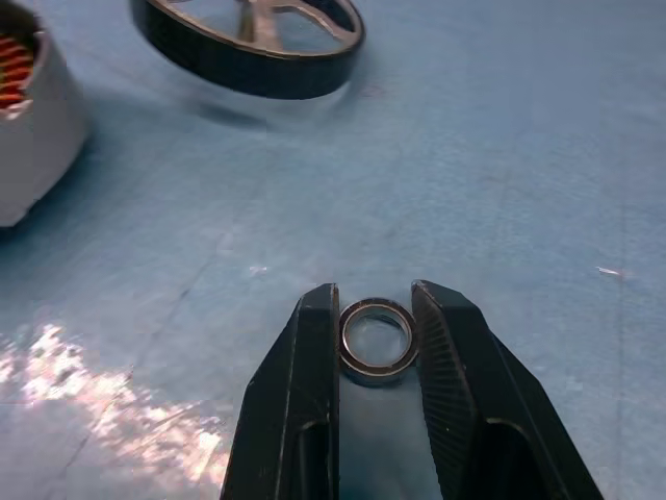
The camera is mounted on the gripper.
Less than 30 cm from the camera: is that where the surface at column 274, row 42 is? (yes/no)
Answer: yes
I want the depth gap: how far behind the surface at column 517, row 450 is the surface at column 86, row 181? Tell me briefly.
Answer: About 6.7 cm further away.
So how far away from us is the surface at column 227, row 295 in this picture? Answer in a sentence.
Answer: It's roughly 11.1 cm from the lens.
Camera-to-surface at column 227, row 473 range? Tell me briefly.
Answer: Roughly 5.7 cm.
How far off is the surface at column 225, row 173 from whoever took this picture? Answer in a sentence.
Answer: I'd say 13.5 cm.
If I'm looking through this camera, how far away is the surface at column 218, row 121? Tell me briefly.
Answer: Roughly 14.8 cm.
